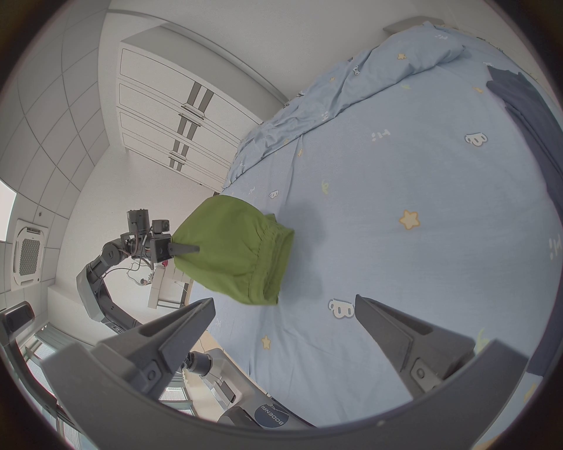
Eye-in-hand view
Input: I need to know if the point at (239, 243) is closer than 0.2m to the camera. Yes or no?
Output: No.
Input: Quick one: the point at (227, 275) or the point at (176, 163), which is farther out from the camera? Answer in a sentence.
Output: Between the point at (227, 275) and the point at (176, 163), the one that lies farther from the camera is the point at (176, 163).
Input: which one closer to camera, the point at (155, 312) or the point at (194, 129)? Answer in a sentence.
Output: Between the point at (155, 312) and the point at (194, 129), the one closer to the camera is the point at (194, 129).
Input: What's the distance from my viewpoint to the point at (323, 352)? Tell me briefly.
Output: Measured from the camera, the point at (323, 352) is 0.23m away.
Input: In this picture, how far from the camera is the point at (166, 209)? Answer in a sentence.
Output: The distance between the camera and the point at (166, 209) comes out to 2.26m.
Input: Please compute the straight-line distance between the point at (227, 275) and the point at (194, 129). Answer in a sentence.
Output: The vector from the point at (227, 275) to the point at (194, 129) has a length of 1.61m.
